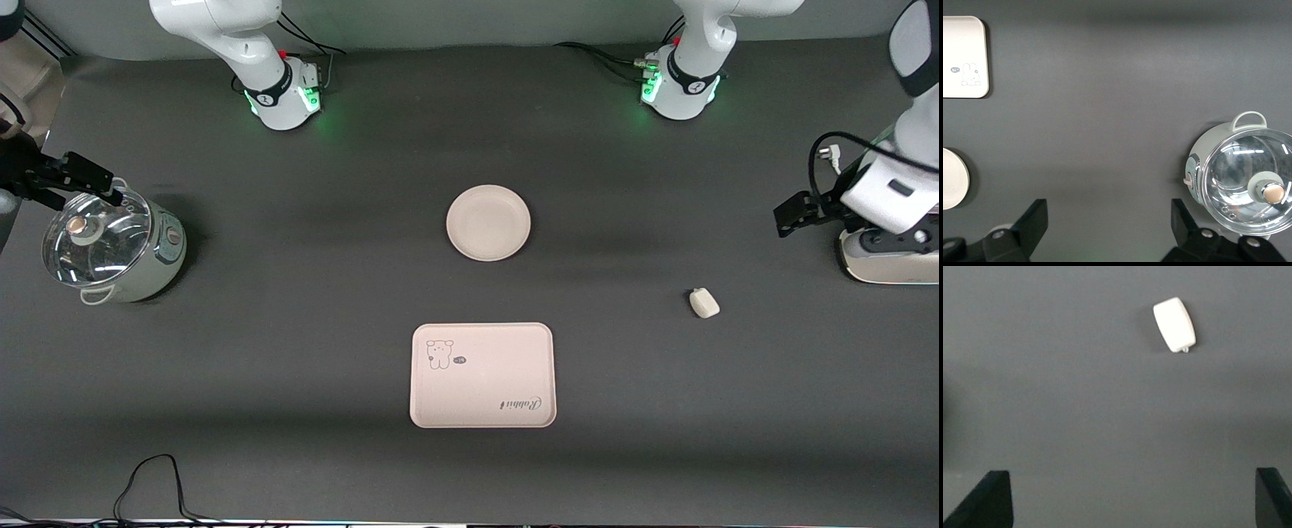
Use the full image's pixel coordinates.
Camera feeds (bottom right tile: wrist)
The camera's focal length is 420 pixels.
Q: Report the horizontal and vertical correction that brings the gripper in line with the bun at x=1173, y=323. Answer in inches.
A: 1.0 inches right, 2.0 inches up.
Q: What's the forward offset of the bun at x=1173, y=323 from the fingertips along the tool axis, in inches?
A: 13.7 inches.
